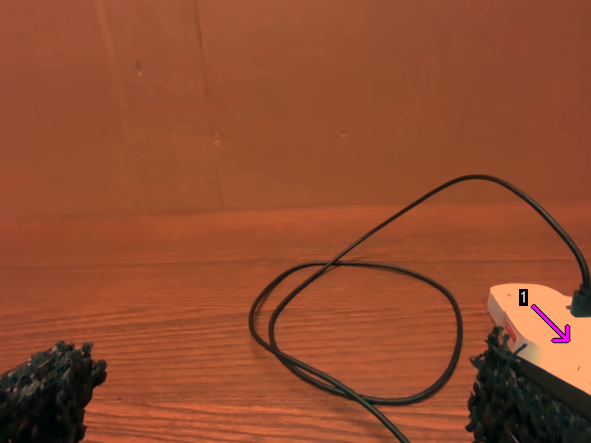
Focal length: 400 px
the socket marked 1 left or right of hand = Right.
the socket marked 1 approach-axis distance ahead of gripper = 14 cm.
